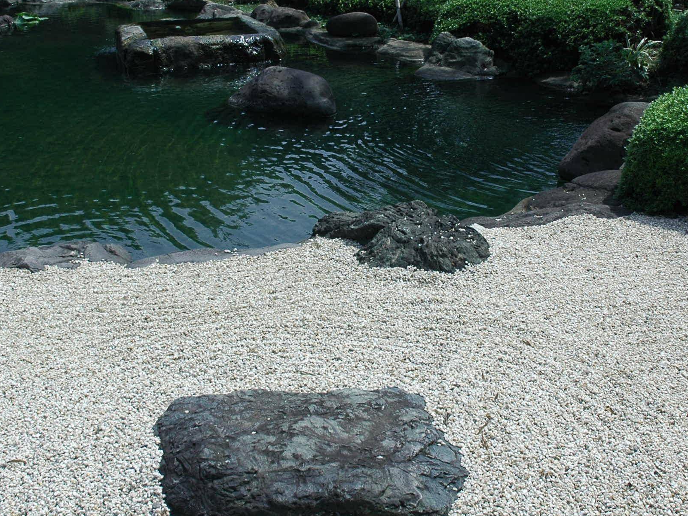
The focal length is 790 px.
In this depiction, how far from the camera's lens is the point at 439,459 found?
3.52 meters

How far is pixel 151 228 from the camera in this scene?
7080 mm

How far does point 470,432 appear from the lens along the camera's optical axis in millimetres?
3830

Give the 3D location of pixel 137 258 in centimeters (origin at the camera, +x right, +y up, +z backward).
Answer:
(-166, 0, -638)

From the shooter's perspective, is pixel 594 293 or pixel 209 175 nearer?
pixel 594 293

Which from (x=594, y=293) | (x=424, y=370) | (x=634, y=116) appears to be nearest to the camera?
(x=424, y=370)

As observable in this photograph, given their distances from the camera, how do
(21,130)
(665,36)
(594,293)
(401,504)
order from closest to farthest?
(401,504) → (594,293) → (21,130) → (665,36)

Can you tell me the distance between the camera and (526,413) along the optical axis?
3.98 metres

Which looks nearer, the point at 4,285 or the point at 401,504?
the point at 401,504

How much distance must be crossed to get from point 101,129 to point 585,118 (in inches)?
249

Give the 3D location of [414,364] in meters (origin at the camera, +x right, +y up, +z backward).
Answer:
(0.38, -0.58, -4.39)

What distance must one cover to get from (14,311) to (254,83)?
6074mm

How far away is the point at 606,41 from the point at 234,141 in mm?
5870

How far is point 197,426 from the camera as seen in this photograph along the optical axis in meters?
3.55

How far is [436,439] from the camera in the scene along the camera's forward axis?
3626 millimetres

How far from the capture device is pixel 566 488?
347 centimetres

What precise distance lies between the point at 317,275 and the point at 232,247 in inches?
57.4

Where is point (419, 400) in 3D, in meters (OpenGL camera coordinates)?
(0.37, -0.68, -3.90)

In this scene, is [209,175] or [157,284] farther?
[209,175]

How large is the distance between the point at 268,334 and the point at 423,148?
16.6 ft

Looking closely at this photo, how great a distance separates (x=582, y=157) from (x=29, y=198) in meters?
5.53

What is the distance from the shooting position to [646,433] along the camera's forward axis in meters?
3.82

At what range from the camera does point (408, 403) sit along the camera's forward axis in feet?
12.5
